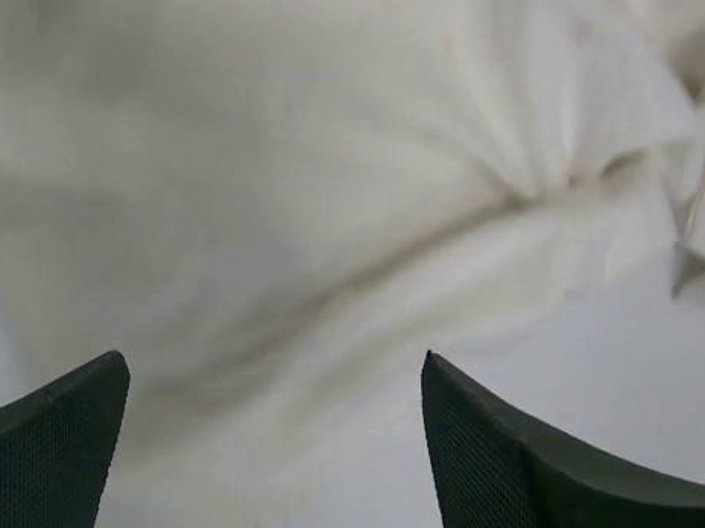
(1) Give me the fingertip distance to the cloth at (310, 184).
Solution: around 3.4 inches
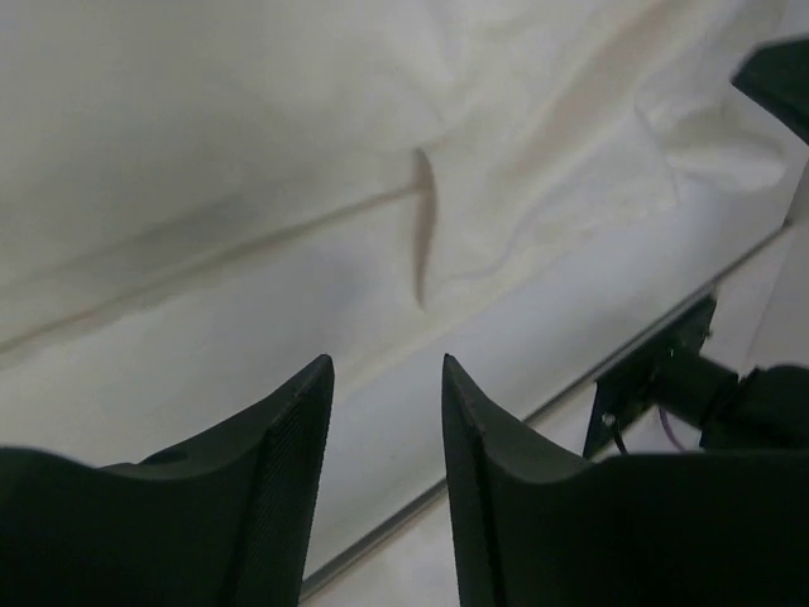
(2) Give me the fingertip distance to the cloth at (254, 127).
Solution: around 3.3 inches
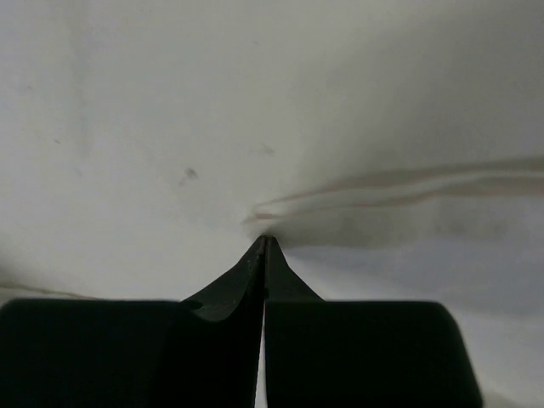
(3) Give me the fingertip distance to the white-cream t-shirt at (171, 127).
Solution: around 2.5 inches
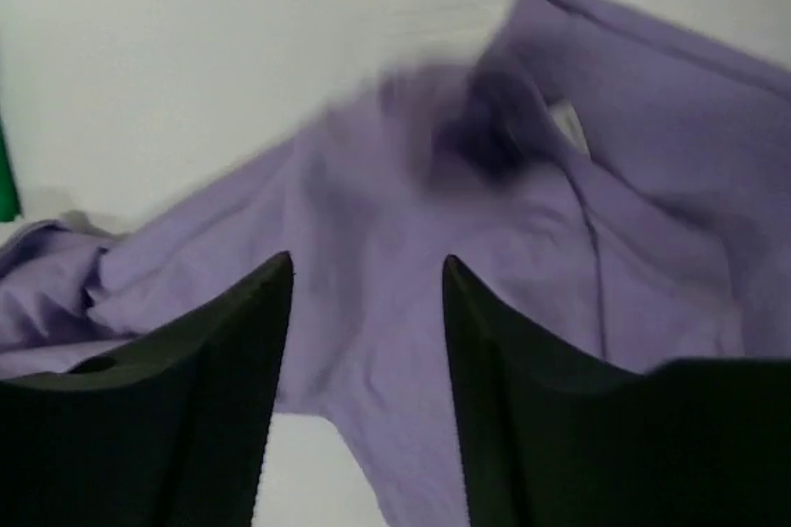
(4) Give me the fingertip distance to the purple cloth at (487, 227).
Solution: around 4.7 inches
